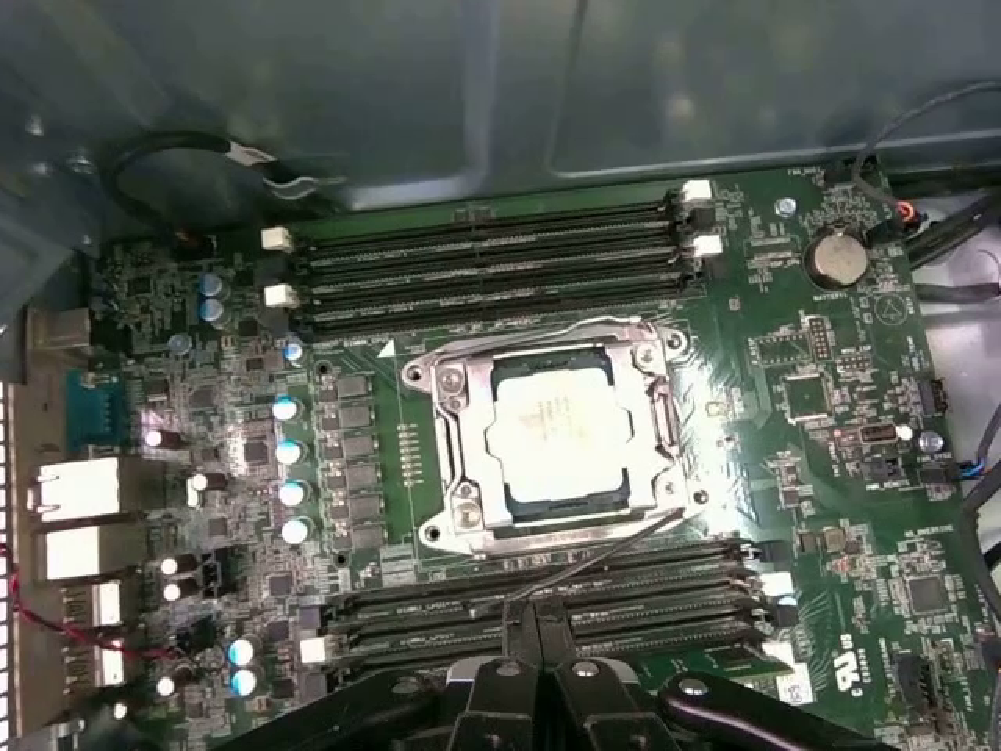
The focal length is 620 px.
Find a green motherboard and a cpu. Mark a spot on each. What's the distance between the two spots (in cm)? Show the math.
Green motherboard: pixel (814, 391), depth ≈ 22.5 cm
Cpu: pixel (556, 431), depth ≈ 21.1 cm
Gap across the image ≈ 9.6 cm
Depth gap = 22.5 - 21.1 = 1.4 cm
Straight-line distance = √(gap across the image² + depth gap²) = √(9.6² + 1.4²) = 9.7 cm
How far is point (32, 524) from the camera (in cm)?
18.0
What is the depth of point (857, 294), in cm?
23.1
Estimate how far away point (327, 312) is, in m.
0.222
